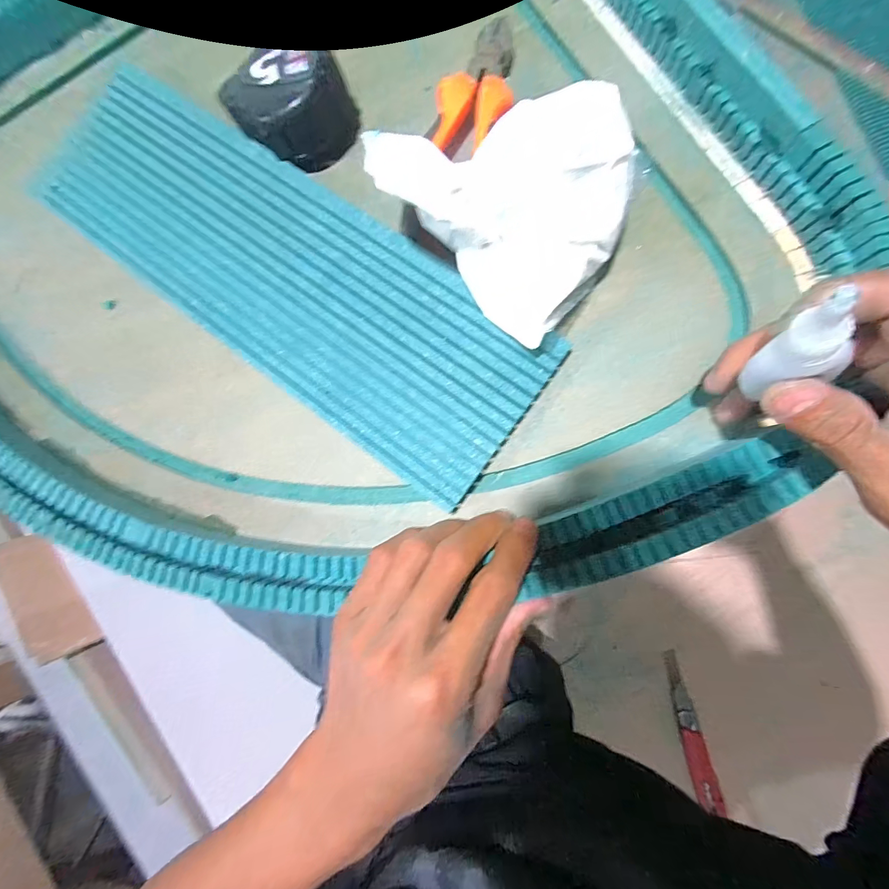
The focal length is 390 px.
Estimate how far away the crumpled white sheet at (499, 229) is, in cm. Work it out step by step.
Opposite edges: (363, 168), (634, 168)
Actual size ≈ 15.2 cm
Size in the image = 634 - 363 = 271 px
Distance = focal length * actual size / size in the image = 390 * 15.2 / 271 = 21.9 cm
